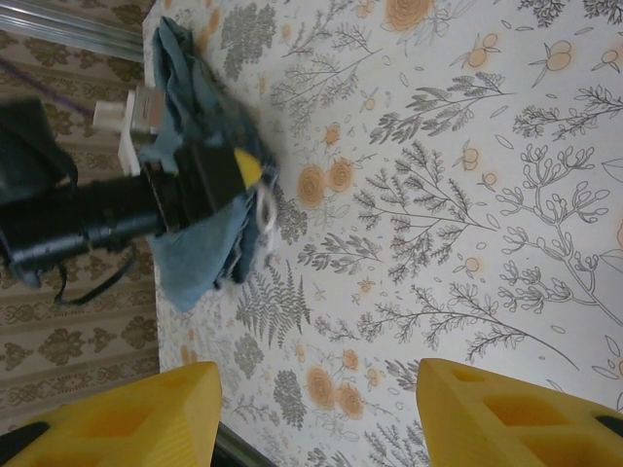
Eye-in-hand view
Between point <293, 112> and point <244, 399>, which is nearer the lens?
point <293, 112>
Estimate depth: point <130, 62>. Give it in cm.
80.9cm
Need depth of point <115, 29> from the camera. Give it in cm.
75.8cm
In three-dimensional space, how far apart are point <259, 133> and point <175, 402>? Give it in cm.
39.0cm
